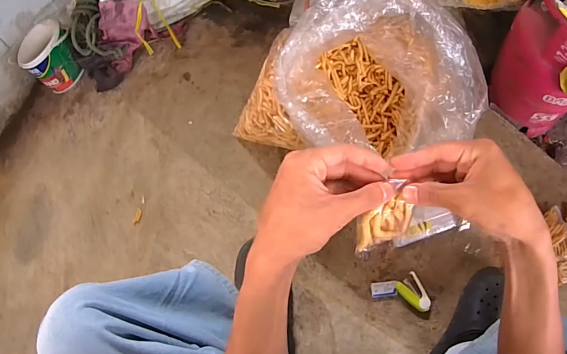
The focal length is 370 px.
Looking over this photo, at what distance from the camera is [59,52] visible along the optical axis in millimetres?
921

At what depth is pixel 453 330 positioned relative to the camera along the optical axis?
62.5 centimetres

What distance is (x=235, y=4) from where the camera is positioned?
1014 millimetres

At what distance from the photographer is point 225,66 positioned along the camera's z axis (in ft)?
3.116

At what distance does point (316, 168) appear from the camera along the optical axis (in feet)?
0.982

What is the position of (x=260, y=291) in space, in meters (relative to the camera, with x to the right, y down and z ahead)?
(-0.020, 0.095, 0.291)

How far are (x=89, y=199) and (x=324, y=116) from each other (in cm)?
70.5

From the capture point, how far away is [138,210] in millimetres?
861

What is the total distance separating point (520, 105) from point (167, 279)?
2.549ft

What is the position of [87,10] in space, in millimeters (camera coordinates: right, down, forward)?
(-609, -486, 901)

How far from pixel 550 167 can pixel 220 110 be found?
0.842 metres

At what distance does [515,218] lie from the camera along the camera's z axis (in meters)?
0.248

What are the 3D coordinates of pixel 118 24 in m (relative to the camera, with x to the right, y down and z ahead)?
(-0.484, -0.425, 0.899)

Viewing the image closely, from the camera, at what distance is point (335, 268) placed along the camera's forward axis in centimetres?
75.1

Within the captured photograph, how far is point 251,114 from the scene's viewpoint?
782 mm
